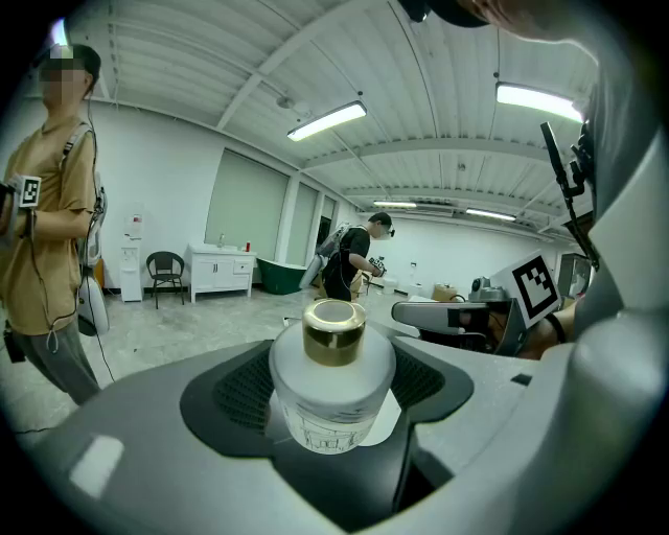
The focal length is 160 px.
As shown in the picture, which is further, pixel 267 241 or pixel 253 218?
pixel 267 241

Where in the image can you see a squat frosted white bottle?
(332, 389)

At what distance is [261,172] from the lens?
2747 millimetres

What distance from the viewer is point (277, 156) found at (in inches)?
101.15

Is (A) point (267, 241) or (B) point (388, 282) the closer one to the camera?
(A) point (267, 241)

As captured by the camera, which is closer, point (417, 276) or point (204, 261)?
point (204, 261)

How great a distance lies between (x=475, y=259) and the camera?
3782 mm

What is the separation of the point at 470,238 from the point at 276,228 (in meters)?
5.43

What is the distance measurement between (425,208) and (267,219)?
4132 millimetres

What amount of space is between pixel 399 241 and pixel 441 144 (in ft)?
12.06

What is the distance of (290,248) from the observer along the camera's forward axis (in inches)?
149.81

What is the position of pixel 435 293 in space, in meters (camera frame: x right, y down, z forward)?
(2.748, 0.720, 3.819)

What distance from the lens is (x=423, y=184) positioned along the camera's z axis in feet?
10.04

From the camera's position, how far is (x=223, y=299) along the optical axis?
2190 mm

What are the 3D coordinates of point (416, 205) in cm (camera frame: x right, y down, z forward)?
(213.4, -158.5, 365.6)

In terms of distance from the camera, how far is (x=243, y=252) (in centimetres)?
232.3

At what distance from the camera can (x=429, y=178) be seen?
2.73m

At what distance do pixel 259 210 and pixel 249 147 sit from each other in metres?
1.24
